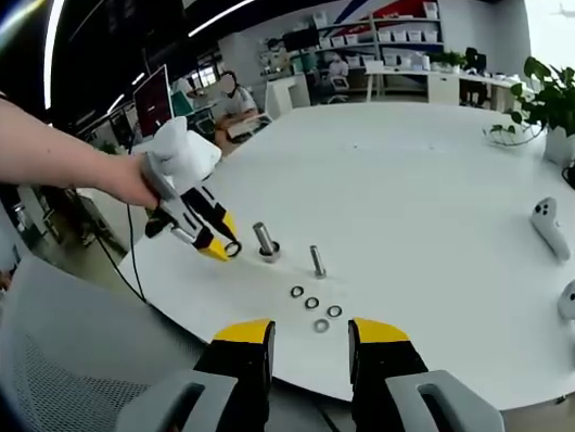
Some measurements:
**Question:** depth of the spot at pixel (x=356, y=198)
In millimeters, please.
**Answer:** Maybe 439 mm.

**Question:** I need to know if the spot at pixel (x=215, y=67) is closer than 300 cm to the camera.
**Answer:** Nope.

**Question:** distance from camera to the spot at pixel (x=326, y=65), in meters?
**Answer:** Roughly 4.259 m.

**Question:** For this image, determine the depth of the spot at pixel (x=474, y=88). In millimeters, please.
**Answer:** Roughly 2576 mm from the viewpoint.

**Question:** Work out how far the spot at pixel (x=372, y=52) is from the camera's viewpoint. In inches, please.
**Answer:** I'd estimate 156.3 in.

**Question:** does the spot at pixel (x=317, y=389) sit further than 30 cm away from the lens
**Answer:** Nope.

